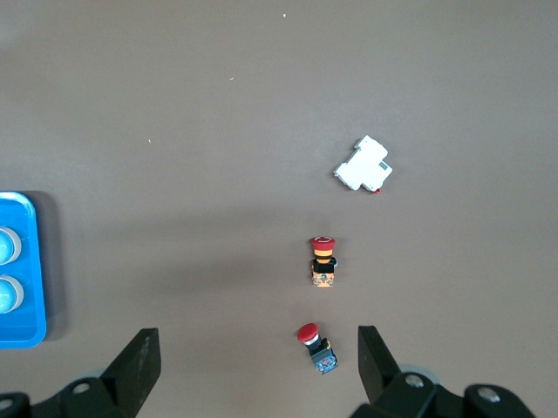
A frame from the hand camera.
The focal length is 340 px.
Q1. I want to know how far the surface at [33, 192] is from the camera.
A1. 0.564 m

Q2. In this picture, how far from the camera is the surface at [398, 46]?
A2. 0.527 m

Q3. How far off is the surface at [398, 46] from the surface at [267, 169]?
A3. 0.283 m

